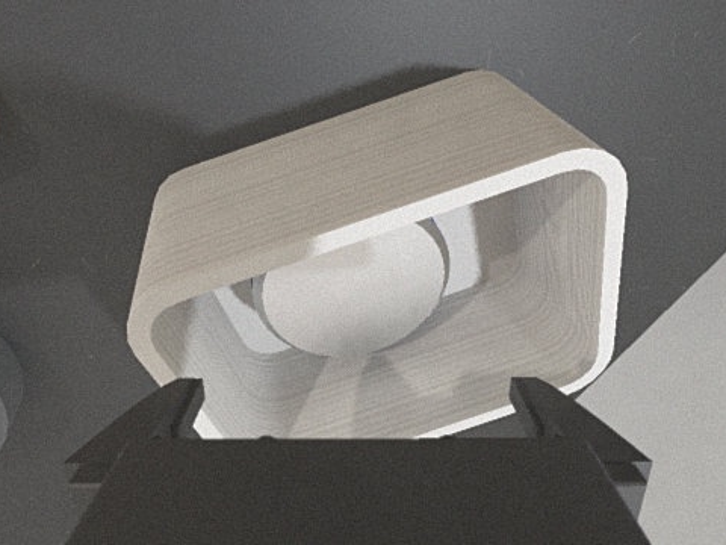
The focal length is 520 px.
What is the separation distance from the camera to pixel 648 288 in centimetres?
31.3

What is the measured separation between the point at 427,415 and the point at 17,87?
0.200 metres

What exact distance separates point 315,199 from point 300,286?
5.4 centimetres

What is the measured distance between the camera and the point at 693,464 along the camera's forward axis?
2251 mm

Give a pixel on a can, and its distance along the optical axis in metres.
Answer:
(356,292), 0.217 metres

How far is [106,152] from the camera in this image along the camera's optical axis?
198 mm

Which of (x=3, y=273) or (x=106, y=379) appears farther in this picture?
(x=106, y=379)

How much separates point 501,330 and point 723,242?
0.158 meters

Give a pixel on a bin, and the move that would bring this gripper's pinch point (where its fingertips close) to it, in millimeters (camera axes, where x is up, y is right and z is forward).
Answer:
[359, 188], offset (59, 1, 13)

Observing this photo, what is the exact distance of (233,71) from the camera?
191mm

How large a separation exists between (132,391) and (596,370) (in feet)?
0.754

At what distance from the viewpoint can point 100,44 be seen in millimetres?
177

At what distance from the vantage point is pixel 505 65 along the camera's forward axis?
8.32 inches

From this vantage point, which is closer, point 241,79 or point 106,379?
point 241,79

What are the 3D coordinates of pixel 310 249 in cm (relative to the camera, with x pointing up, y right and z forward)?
(0.7, -1.5, 15.1)

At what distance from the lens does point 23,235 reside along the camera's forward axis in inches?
8.32

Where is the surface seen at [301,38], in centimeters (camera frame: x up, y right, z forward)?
(8.5, -2.2, 18.9)

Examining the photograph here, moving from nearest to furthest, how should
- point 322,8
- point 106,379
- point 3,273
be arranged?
point 322,8 < point 3,273 < point 106,379

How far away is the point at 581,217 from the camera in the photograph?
0.606 feet
